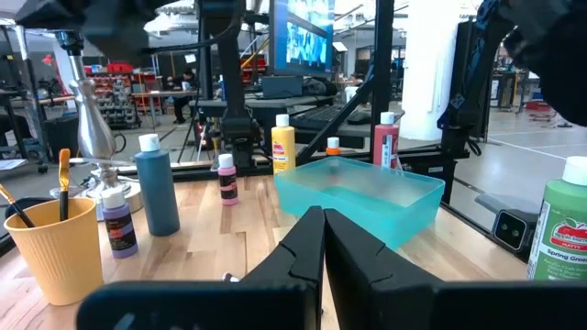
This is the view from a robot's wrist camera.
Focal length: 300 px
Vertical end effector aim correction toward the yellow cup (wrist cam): Down
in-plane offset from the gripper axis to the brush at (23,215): Left 30.8 cm, down 10.3 cm
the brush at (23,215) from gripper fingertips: 37.3 cm
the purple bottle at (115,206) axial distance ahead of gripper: 27.8 cm
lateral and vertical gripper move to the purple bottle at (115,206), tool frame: Left 26.9 cm, down 14.0 cm
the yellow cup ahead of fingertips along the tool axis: 17.5 cm
